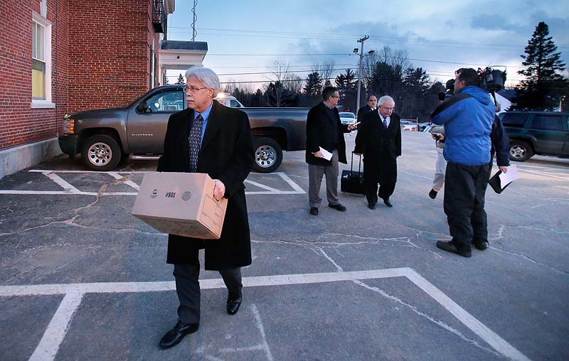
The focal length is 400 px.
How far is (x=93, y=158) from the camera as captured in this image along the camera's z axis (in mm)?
8984

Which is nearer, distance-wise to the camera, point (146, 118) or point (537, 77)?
point (146, 118)

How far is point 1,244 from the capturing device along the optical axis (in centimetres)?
442

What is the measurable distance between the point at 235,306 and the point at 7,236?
3225 mm

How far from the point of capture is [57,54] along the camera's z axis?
11.4 m

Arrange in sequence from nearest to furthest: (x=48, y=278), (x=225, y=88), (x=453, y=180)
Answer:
(x=48, y=278), (x=453, y=180), (x=225, y=88)

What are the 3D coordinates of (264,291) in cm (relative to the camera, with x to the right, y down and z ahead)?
(-18, 99, 358)

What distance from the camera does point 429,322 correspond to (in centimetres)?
315

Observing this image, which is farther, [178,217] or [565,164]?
[565,164]

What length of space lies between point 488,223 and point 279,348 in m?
4.60

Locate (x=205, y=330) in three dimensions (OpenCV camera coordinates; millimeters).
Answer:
(-578, 1092, 2930)

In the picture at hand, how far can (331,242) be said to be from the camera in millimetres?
4957

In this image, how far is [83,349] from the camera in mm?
2633

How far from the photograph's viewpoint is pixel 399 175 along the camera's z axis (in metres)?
10.2

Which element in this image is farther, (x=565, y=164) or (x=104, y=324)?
(x=565, y=164)

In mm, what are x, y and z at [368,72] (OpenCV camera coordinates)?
(15211, -19575, 72500)

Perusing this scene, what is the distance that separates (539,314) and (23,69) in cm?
1032

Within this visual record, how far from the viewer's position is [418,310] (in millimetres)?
3322

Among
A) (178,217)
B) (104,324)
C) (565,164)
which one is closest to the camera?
(178,217)

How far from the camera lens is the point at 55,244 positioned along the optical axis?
14.9 feet

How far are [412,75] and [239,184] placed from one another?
8061 cm

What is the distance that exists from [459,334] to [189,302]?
1994 mm

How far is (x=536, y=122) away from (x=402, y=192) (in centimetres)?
1001
